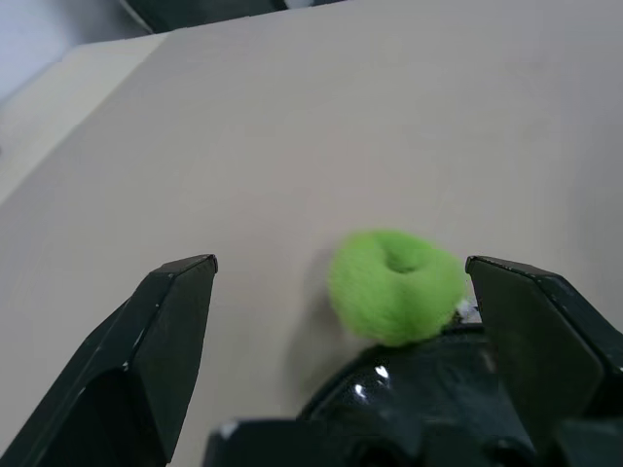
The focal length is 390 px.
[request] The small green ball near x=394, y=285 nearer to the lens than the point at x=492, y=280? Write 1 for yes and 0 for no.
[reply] 0
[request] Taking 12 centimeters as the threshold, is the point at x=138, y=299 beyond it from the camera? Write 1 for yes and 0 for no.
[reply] 0
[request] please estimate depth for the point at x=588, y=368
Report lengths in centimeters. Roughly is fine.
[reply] Estimated at 6 centimeters.
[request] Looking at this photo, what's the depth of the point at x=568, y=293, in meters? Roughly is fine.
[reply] I'd estimate 0.07 meters.
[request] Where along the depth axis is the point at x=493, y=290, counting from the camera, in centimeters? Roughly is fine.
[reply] It's about 9 centimeters away.
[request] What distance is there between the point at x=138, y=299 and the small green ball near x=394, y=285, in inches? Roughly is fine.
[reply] Roughly 4 inches.
